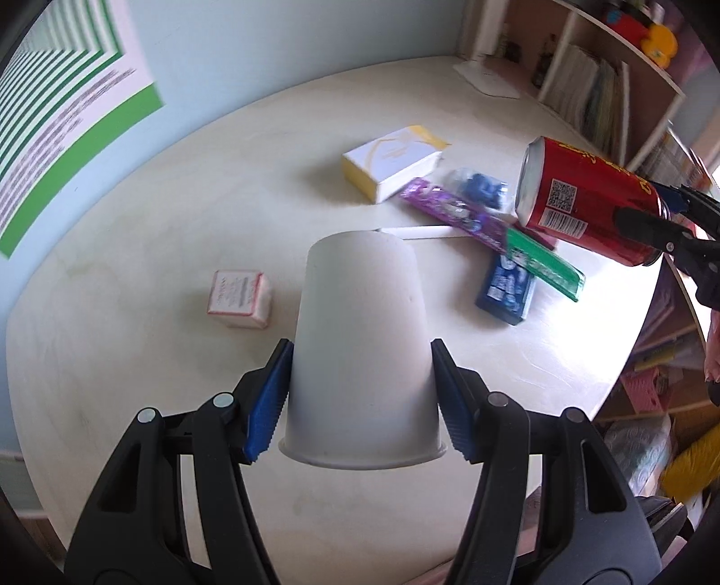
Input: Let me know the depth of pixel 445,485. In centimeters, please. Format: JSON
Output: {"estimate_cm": 18.8}
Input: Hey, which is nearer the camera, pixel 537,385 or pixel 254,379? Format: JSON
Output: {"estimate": "pixel 254,379"}
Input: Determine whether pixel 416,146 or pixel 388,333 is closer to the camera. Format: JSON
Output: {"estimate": "pixel 388,333"}
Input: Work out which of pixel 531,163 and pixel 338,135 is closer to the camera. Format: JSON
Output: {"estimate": "pixel 531,163"}
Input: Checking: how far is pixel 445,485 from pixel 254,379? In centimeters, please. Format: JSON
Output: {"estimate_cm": 21.1}
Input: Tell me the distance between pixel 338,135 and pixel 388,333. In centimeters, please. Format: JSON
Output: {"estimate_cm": 34.1}
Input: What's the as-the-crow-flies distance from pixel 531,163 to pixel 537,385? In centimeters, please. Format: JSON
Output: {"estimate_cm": 20.9}
